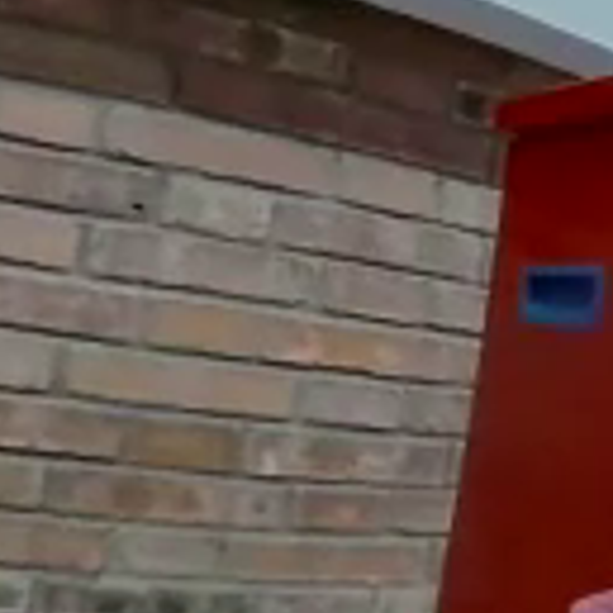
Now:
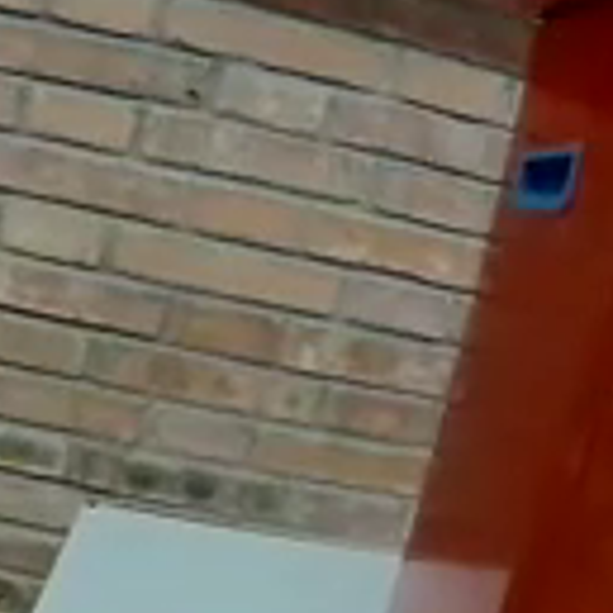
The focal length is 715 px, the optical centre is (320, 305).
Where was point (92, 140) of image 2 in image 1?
[34, 258]
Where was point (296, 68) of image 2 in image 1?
[240, 176]
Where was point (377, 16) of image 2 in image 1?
[315, 122]
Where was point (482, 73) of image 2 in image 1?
[416, 172]
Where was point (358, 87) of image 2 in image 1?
[301, 192]
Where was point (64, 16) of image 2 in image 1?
out of view
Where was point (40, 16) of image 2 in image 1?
out of view
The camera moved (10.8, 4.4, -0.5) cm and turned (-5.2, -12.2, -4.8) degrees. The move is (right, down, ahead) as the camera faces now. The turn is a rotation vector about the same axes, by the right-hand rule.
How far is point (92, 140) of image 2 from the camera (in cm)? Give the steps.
Match in image 1: (34, 258)
Lens distortion: too large to triangulate
Estimated depth ≈ 68.9 cm
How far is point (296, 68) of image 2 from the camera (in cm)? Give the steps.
Match in image 1: (240, 176)
Lens distortion: small
With the camera's turn undone = (240, 176) rotated by (5.2, 12.2, 4.8) degrees = (407, 107)
Disparity in x = 407 - 296 = 111 px
Pixels from centre = 407 - 320 = 87 px
Depth = (focal length * move right - pixels from centre * move ahead) / disparity = (715 * 10.8 - 87 * (-0.5)) / 111 = (7722 - (-43.5)) / 111 = 7765.5 / 111 = 70.0 cm
